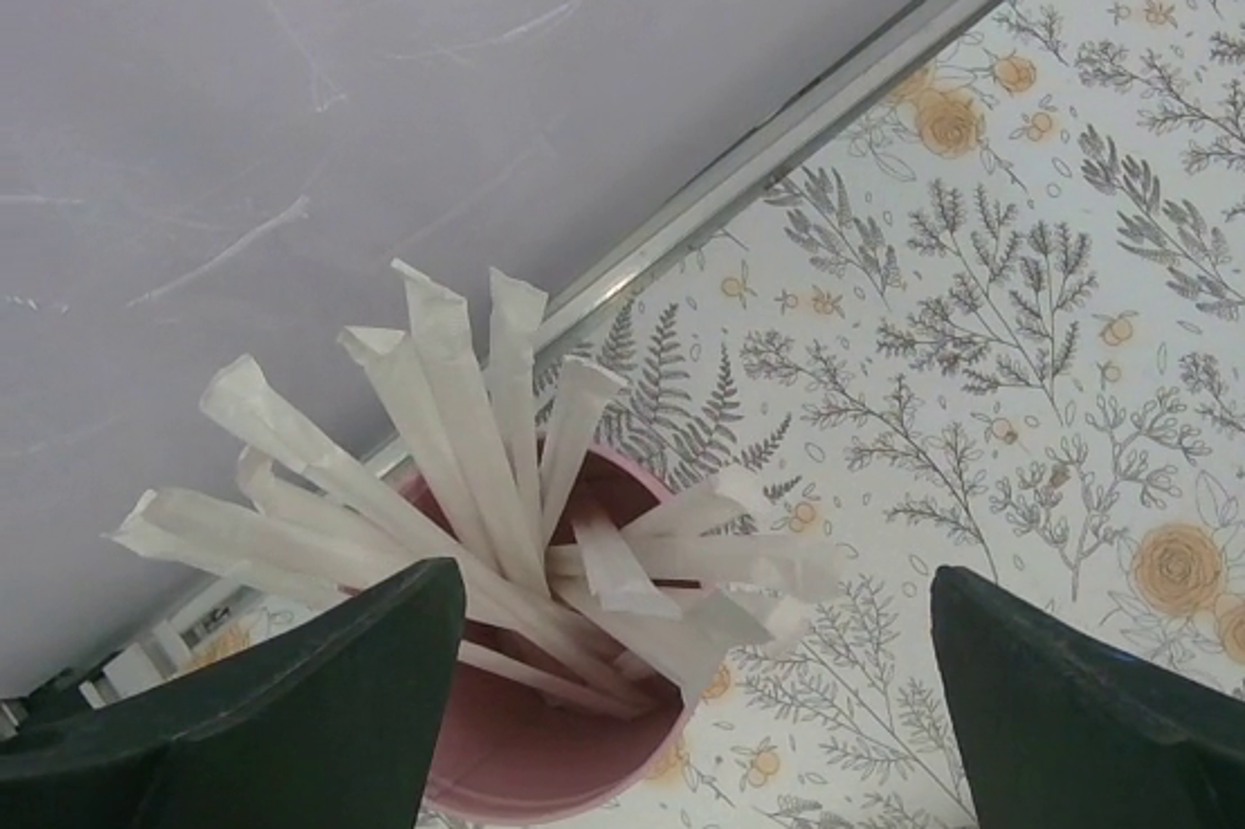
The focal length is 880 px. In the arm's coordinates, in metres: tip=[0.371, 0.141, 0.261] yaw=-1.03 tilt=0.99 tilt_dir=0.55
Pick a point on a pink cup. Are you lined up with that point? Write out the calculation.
Pink cup: pixel (518, 758)
Where the gripper would land if it went straight down: (697, 585)
Gap right in the image ≈ -0.060 m
Gap up in the image ≈ -0.057 m
Image right, in the arm's axes = (cos(yaw), sin(yaw)) = (cos(-1.03), sin(-1.03)) = (0.515, -0.857)
Image up, in the arm's axes = (-sin(yaw), cos(yaw)) = (0.857, 0.515)
Move = gap right × image right + gap up × image up = -0.060 × (0.515, -0.857) + (-0.057) × (0.857, 0.515) = (-0.080, 0.022) m
Target = tip + move = (0.371, 0.141) + (-0.080, 0.022) = (0.291, 0.163) m
Length of the move = √((-0.080)² + 0.022²) = 0.083 m
Lined up (within 0.02 m)? 0.083 ≥ 0.02, so no
